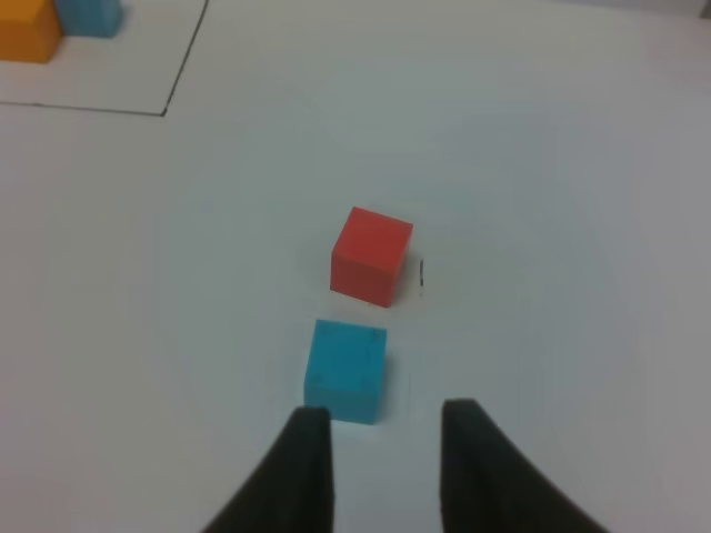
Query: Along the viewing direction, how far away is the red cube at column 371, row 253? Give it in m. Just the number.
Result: 0.401
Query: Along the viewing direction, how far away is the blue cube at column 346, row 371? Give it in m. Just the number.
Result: 0.358
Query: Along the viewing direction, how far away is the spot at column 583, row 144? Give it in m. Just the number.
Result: 0.540
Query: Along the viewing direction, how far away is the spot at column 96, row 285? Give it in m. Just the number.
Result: 0.422
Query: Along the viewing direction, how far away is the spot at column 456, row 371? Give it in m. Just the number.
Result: 0.404
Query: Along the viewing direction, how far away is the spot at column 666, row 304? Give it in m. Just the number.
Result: 0.446
